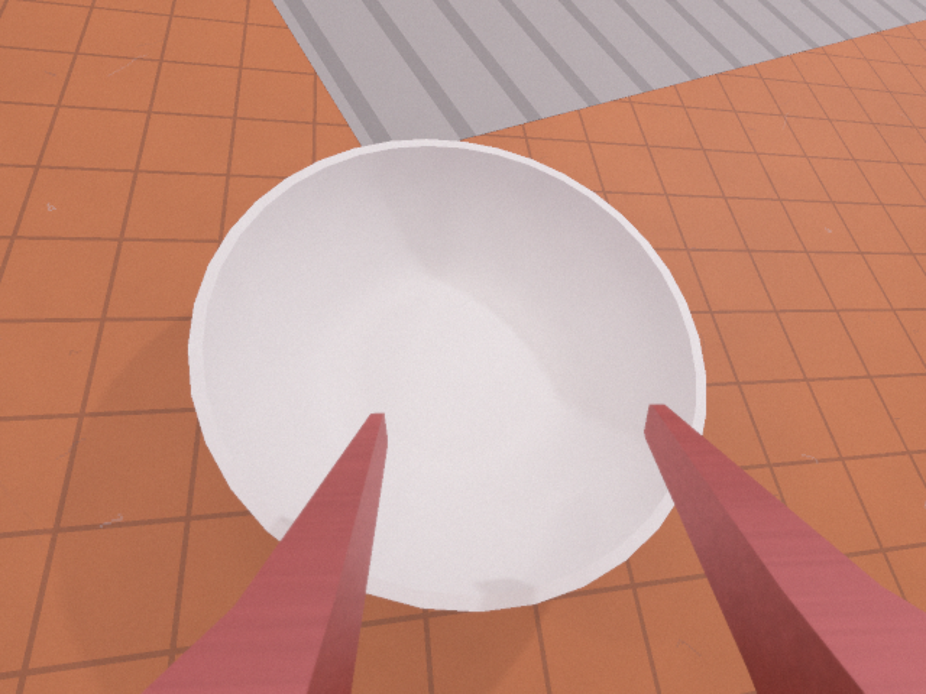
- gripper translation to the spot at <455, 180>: Left 12 mm, up 30 mm, forward 92 mm.
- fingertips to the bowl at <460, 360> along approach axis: 57 mm.
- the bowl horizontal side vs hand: Left.
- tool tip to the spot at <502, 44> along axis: 208 mm.
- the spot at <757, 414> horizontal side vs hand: Right.
